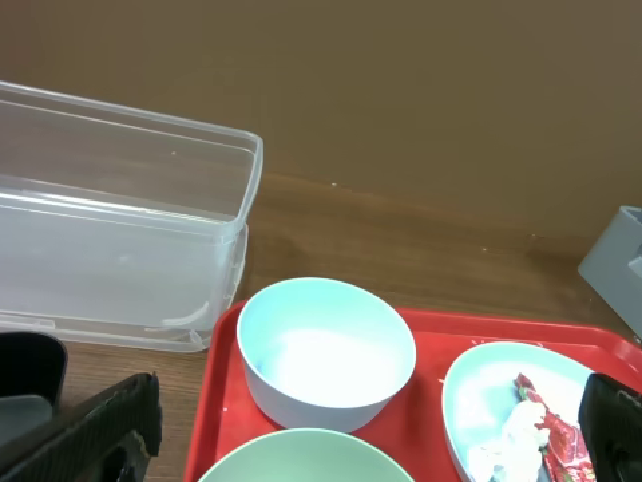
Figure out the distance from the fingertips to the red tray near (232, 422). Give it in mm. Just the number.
208

